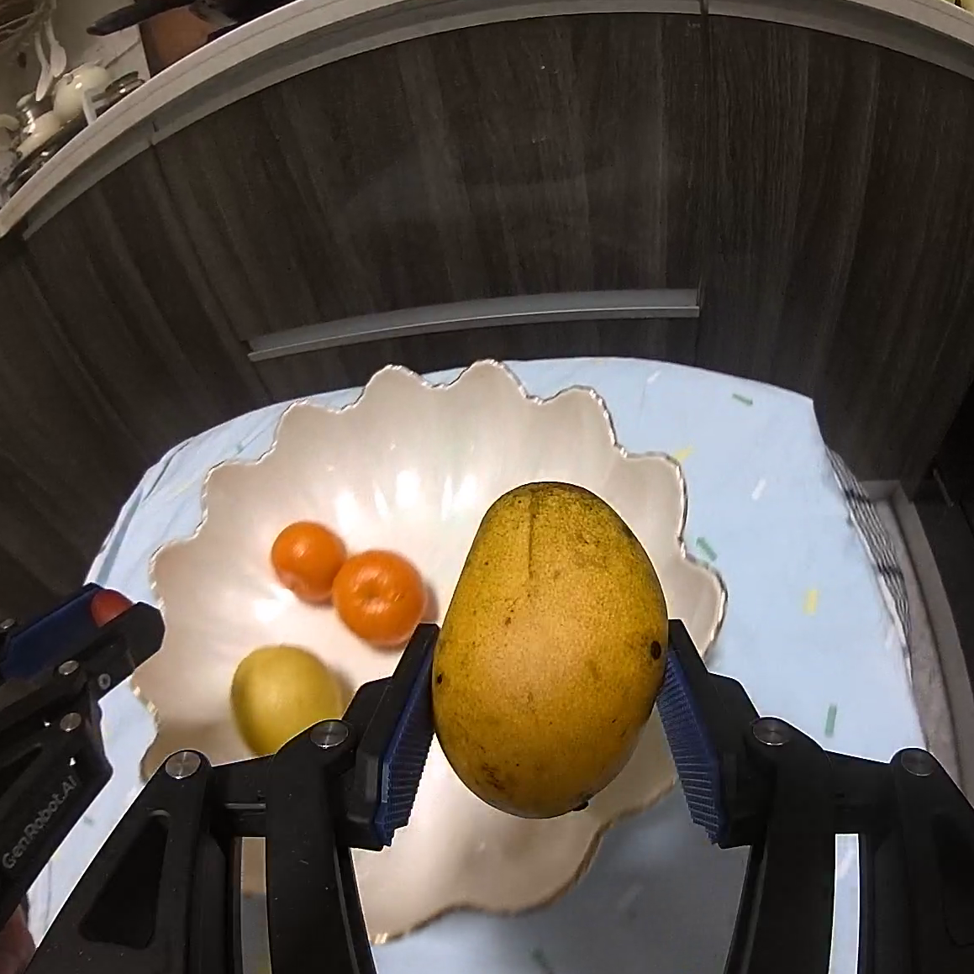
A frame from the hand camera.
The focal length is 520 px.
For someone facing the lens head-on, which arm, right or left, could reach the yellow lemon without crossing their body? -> right
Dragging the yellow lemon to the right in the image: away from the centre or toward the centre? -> toward the centre
